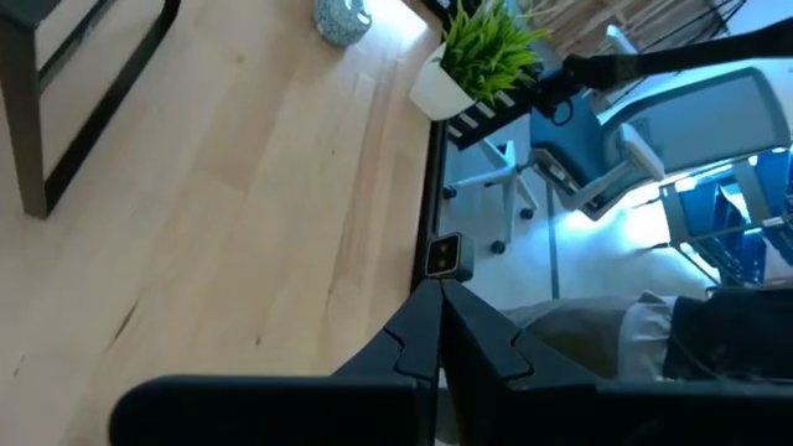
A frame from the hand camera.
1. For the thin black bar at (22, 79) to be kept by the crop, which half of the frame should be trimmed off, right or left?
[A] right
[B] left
[A]
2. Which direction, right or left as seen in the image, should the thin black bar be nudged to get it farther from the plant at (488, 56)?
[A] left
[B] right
[A]
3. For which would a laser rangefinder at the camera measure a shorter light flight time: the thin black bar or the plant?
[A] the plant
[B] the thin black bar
[B]
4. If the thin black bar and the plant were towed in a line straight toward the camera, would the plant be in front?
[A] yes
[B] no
[B]
